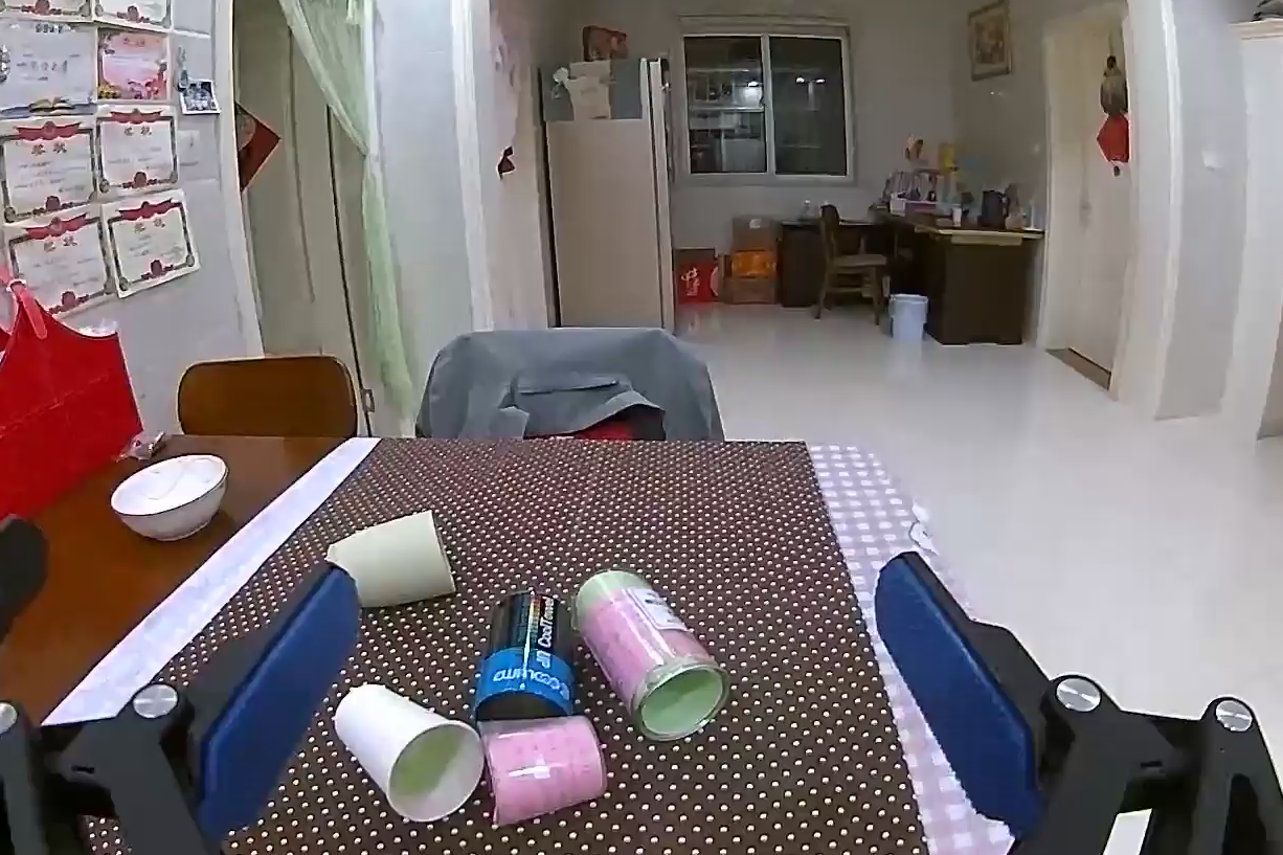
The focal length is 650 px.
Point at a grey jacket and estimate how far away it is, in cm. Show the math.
Pixel: (494, 384)
Opposite edges: (428, 381), (711, 384)
Span in the image = √((711 − 428)² + (384 − 381)²) = 283 px
Actual span ≈ 49.9 cm
Distance = focal length × actual span / span in the image = 650 × 49.9 / 283 = 114.6 cm
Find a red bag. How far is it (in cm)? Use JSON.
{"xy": [69, 403], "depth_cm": 75.3}
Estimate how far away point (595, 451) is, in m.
0.841
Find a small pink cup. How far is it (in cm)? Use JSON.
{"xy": [546, 767], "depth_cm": 31.8}
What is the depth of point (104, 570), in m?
0.554
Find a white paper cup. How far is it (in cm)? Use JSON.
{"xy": [424, 758], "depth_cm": 34.5}
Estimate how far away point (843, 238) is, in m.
4.474
